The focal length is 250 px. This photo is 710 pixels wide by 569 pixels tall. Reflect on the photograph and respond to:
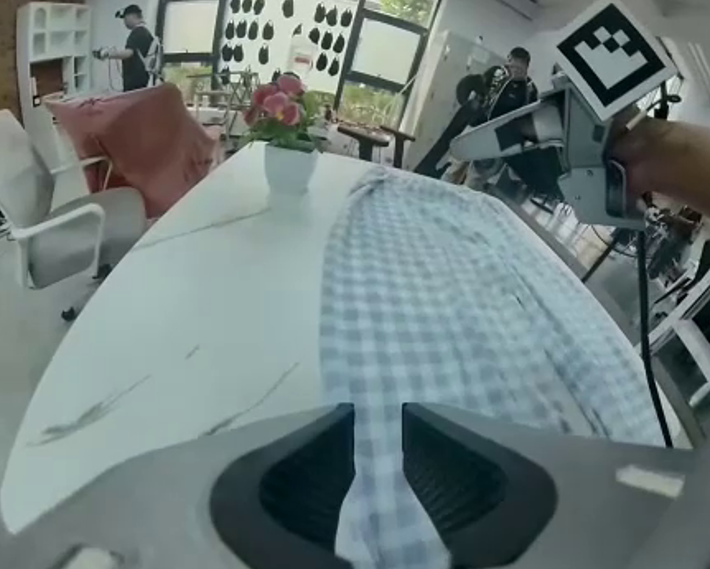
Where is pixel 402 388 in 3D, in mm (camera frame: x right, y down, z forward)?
(34, 75, 169)

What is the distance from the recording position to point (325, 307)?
21.2 cm

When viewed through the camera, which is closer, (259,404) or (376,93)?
(259,404)

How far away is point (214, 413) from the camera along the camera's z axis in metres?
0.130

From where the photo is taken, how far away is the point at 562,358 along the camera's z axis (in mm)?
215

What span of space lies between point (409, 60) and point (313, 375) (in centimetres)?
392.3

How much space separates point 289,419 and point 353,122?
3.798 m

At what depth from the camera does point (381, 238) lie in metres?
0.315

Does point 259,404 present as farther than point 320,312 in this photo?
No

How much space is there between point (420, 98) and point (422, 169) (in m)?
2.276

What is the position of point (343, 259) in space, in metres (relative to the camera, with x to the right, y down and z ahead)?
(-0.013, -0.027, 0.267)

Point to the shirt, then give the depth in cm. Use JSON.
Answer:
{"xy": [462, 287], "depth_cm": 27.3}

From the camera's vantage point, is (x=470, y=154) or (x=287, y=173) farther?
(x=287, y=173)

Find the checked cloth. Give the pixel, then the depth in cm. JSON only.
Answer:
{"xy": [378, 503], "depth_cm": 11.1}

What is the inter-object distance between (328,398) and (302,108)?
1.077 ft

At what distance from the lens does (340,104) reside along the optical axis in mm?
2962

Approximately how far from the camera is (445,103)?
240.1 centimetres

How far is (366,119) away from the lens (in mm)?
3119

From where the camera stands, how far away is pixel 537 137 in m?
0.147
